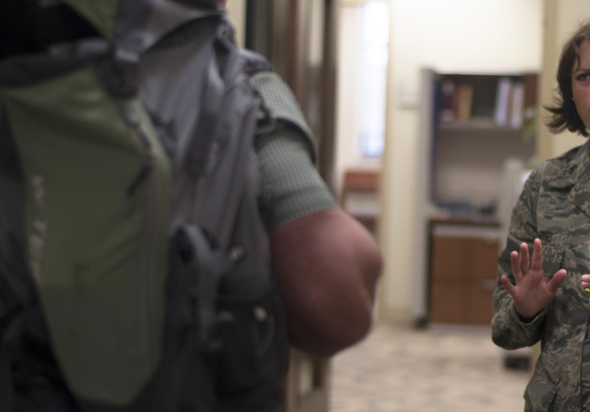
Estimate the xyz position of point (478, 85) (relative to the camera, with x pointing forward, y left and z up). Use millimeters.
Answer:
(8901, -1311, 861)

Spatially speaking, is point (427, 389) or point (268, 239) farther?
point (427, 389)

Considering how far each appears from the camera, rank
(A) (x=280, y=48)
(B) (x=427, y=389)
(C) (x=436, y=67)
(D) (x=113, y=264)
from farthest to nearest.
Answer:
1. (C) (x=436, y=67)
2. (B) (x=427, y=389)
3. (A) (x=280, y=48)
4. (D) (x=113, y=264)

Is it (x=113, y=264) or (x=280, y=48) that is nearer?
(x=113, y=264)

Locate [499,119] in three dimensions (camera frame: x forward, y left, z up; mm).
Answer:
(8742, -1438, 611)

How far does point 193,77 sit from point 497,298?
139cm

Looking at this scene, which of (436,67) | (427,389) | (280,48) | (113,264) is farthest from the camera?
(436,67)

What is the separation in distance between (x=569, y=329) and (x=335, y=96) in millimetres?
3441

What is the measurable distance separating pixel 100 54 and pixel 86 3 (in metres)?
0.05

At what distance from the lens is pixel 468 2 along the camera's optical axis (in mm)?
8964

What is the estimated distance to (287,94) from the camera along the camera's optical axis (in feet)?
4.39

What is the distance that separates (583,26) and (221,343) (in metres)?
1.50

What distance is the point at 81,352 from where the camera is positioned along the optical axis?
1.16 m

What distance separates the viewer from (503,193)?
890 cm

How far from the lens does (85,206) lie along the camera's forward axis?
3.81 feet

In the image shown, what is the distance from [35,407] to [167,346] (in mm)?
146

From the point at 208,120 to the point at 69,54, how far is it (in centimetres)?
14

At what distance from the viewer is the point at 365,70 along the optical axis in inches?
374

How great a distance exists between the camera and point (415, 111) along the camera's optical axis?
8.98 metres

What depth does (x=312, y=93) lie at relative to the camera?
17.6 feet

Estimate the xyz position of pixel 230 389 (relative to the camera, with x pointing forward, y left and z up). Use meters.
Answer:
(1.23, 0.06, -0.18)

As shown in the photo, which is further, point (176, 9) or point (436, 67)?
point (436, 67)

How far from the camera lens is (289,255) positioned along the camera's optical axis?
4.16 ft
